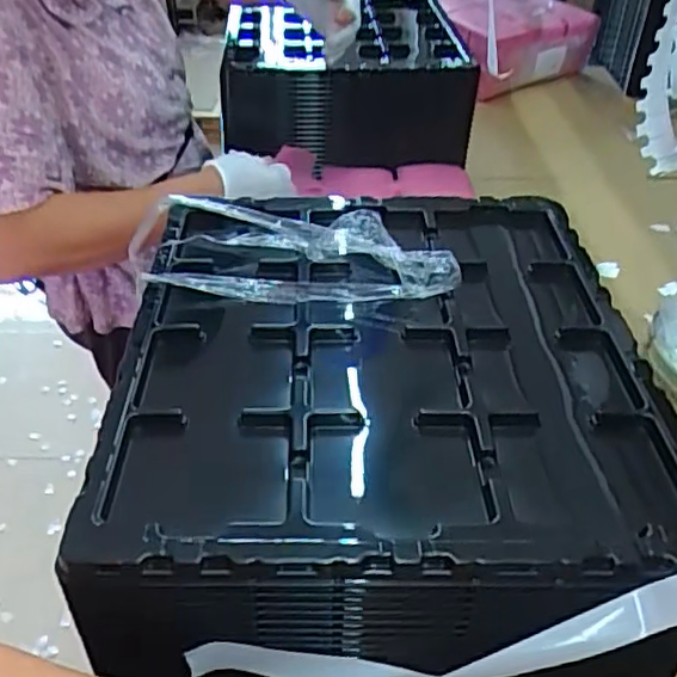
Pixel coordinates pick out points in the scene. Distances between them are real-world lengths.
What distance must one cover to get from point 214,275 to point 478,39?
1320mm

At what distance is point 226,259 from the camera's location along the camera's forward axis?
0.571 metres

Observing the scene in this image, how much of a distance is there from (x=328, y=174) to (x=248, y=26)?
1.079 ft

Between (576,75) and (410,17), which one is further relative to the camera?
(576,75)

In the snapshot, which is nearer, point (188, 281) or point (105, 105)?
point (188, 281)

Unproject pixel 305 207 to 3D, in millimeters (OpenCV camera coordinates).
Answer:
(-29, -115, 629)

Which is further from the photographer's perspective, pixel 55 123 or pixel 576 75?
pixel 576 75

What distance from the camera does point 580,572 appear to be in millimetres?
352

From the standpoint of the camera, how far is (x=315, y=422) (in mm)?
429

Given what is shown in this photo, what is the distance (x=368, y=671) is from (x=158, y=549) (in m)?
0.129

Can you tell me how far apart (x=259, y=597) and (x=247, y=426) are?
0.106 metres

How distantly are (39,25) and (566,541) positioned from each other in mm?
746

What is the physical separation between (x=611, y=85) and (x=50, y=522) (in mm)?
1670

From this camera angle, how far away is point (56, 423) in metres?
1.900

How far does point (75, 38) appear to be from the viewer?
2.644 feet

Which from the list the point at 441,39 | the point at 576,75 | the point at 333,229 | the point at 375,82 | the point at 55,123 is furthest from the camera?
the point at 576,75

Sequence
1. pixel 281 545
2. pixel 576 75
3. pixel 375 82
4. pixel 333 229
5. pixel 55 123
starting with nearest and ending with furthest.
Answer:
pixel 281 545
pixel 333 229
pixel 55 123
pixel 375 82
pixel 576 75

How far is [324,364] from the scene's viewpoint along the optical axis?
0.473m

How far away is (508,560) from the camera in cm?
34.9

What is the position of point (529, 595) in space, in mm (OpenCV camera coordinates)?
(93, 126, 359)

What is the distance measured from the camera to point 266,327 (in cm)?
49.9

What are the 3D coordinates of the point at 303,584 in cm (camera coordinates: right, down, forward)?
(-1.7, 12.0, 35.2)

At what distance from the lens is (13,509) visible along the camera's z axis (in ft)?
5.494
